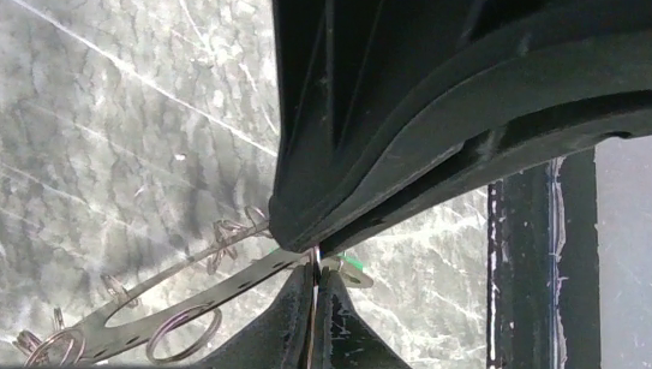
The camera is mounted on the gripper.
How far is the point at (249, 97) from me, looking through this camera?
Answer: 12.3 inches
which is nearer, the point at (114, 49) or the point at (376, 277)
Answer: The point at (114, 49)
Camera-to-point at (306, 0) range?
Answer: 4.5 inches
distance camera the point at (166, 242)
Answer: 10.9 inches
From the camera's point of view, which is nearer: the point at (470, 161) or the point at (429, 357)?
Answer: The point at (470, 161)
Measure the straight-line distance from the point at (429, 357) to the point at (376, 277).
Answer: 2.7 inches
